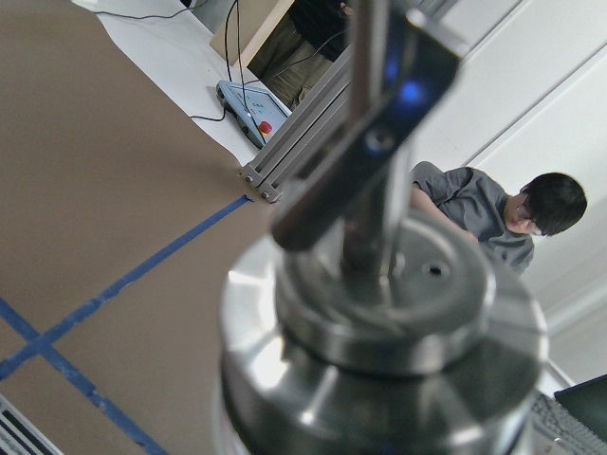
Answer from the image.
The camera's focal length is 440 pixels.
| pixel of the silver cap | (379,350) |
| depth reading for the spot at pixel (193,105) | 92.3 cm |
